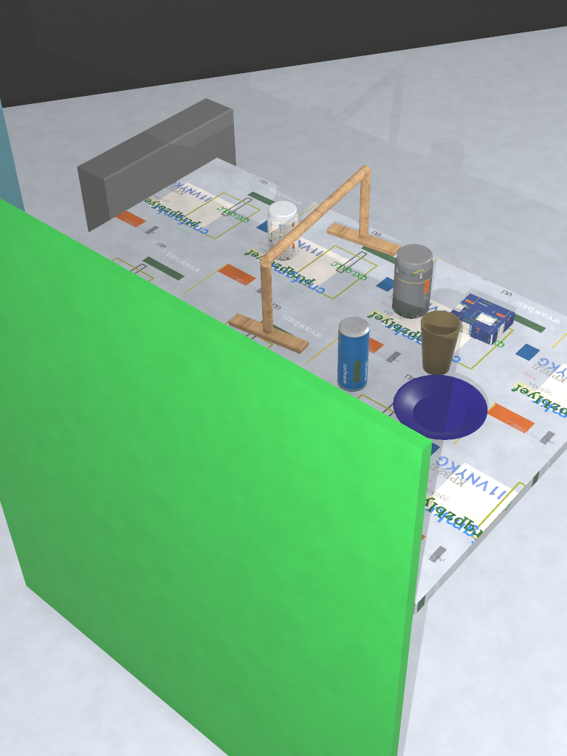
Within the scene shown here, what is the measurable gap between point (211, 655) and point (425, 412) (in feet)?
2.15

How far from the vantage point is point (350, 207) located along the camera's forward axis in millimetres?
3838

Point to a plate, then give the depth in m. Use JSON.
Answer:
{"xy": [440, 407], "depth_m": 1.790}

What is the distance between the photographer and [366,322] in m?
1.76

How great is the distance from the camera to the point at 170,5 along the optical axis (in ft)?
14.30

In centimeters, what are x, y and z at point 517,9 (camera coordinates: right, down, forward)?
(108.2, -170.4, 481.7)

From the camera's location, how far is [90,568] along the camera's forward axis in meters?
2.22

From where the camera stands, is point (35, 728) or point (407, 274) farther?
point (35, 728)

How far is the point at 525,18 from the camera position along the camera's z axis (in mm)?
4859

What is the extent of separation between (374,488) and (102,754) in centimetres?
126.4

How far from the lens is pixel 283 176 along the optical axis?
4.00 metres

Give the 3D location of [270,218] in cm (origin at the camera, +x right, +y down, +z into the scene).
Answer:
(-2.6, -31.7, 206.1)

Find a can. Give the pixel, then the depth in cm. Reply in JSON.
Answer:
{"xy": [353, 354], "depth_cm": 176.3}

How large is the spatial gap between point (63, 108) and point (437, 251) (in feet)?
6.00

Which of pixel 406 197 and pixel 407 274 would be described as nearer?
pixel 407 274

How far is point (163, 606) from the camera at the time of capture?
205.1 centimetres

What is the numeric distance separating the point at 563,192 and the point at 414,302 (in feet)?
7.14

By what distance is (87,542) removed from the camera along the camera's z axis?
84.52 inches

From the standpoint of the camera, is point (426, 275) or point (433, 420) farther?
point (426, 275)
